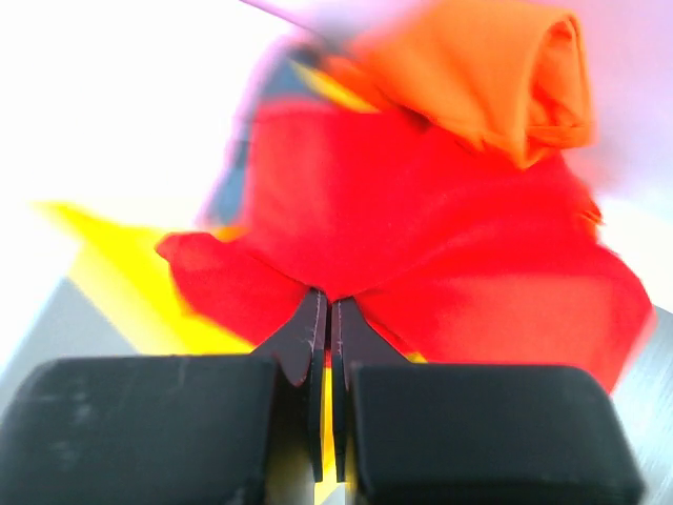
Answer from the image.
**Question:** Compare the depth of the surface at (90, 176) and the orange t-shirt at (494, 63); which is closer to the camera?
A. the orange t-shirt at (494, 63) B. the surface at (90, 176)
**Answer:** A. the orange t-shirt at (494, 63)

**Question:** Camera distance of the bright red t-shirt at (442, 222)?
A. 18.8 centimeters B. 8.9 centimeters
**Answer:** A. 18.8 centimeters

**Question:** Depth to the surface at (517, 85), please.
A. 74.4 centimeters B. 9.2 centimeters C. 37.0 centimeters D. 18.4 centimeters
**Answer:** D. 18.4 centimeters

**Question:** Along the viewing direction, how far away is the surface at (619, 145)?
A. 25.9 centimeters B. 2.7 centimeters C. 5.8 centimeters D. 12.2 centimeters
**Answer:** A. 25.9 centimeters

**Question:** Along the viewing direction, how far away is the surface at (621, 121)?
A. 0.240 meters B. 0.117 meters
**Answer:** A. 0.240 meters

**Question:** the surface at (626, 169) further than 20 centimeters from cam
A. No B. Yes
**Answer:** B. Yes

